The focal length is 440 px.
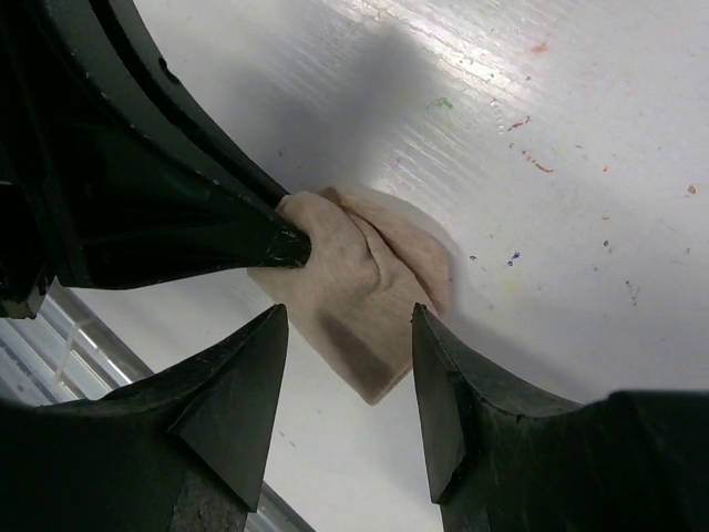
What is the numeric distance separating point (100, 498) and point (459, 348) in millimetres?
76

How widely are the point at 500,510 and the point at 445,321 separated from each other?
0.129 metres

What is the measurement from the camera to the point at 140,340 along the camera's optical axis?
262 millimetres

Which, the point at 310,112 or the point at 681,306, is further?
the point at 310,112

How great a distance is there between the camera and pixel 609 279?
0.162 meters

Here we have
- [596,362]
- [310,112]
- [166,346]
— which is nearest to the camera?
[596,362]

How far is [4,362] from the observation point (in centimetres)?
30.9

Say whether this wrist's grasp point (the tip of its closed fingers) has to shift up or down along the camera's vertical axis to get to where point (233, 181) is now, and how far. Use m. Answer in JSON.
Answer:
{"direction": "up", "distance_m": 0.046}

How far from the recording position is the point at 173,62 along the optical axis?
0.730 ft

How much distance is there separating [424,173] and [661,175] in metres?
0.085

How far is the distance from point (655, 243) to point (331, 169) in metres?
0.132

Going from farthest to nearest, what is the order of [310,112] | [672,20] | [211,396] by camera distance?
[310,112] → [672,20] → [211,396]

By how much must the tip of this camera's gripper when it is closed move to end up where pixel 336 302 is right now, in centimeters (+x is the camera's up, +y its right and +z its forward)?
(0.4, -0.5, 1.8)

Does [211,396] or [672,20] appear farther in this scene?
[672,20]

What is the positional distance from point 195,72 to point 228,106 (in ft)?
0.089

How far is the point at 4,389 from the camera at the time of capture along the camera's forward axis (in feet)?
1.026

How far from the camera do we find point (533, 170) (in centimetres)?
16.6

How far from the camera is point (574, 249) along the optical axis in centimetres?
16.5

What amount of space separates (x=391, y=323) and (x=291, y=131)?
102 mm

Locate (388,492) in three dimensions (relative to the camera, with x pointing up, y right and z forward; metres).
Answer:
(-0.112, 0.012, 0.212)

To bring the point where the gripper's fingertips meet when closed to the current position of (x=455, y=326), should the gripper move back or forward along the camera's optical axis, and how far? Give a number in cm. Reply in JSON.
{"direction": "forward", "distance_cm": 3.8}

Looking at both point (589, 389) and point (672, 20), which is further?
point (589, 389)

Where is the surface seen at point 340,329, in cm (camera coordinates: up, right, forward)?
(-2.6, -0.9, 16.9)

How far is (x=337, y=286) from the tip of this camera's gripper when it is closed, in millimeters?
20

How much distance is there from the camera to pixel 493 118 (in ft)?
0.554

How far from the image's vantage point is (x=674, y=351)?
15.7 cm

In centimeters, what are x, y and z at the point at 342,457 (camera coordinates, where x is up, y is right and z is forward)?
(-9.8, -1.0, 21.9)
